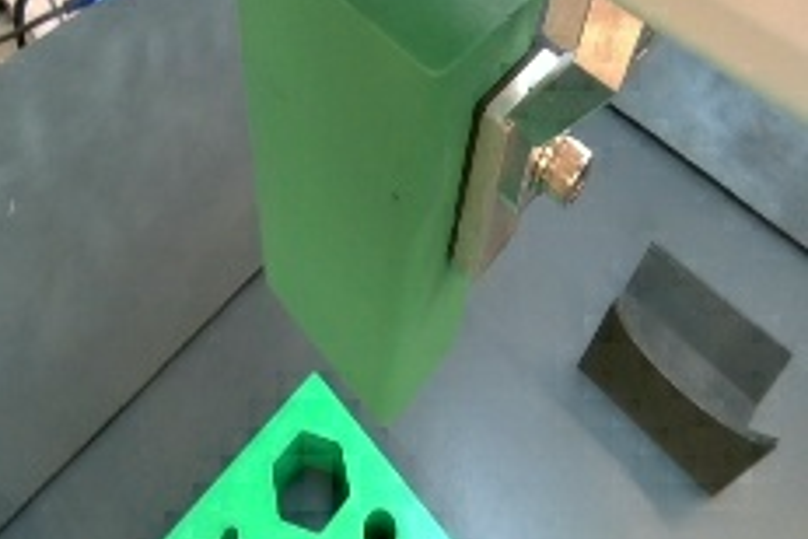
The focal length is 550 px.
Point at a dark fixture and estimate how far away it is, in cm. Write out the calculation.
Location: (694, 362)
Opposite edges: (642, 428), (740, 314)
Apparent size = sqrt((740 - 642)**2 + (428 - 314)**2) = 150 px
Actual size ~ 11.4 cm
Depth = focal length * actual size / apparent size = 550 * 11.4 / 150 = 41.8 cm
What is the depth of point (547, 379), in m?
0.452
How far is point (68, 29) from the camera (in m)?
0.398
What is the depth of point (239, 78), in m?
0.471
